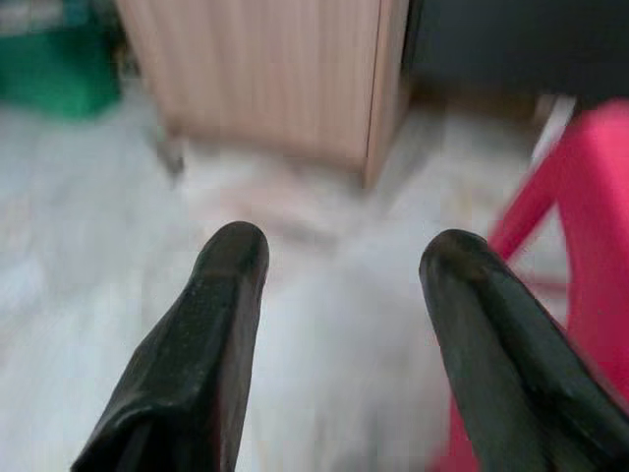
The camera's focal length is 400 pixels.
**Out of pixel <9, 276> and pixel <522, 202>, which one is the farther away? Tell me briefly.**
Pixel <9, 276>.

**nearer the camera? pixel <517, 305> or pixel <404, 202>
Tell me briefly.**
Looks like pixel <517, 305>.

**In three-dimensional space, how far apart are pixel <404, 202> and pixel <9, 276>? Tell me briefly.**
I'd say 85.9 cm.

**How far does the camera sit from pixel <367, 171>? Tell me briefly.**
The depth is 89.6 cm.

